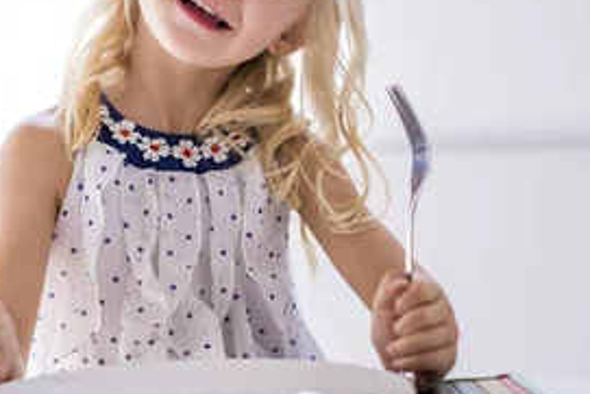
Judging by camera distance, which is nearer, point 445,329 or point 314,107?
point 445,329

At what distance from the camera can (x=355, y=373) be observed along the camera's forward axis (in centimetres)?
96

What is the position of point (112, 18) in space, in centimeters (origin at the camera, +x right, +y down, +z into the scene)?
(-19, -19, 166)

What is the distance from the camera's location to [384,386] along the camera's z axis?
3.05 feet

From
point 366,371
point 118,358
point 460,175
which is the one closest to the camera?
point 366,371

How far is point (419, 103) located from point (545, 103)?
198 mm

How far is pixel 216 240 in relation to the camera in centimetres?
159

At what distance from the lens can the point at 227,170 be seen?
161 cm

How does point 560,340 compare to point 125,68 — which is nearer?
point 125,68

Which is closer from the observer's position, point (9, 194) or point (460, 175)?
point (9, 194)

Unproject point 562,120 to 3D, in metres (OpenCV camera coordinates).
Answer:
(0.42, -0.12, 2.52)

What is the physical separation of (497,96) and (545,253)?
0.83 ft

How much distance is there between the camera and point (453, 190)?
2.47 metres

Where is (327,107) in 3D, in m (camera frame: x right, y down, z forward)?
(0.03, -0.09, 1.67)

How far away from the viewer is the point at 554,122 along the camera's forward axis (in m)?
2.52

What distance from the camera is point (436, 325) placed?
113 centimetres

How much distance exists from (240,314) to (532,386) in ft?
1.99

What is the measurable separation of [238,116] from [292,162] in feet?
0.24

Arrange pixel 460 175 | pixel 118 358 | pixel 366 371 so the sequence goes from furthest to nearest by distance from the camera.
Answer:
pixel 460 175
pixel 118 358
pixel 366 371

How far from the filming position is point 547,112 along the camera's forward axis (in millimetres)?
2517

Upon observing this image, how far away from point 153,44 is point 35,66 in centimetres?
120

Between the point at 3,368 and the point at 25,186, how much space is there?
1.47ft

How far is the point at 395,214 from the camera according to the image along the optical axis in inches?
97.3
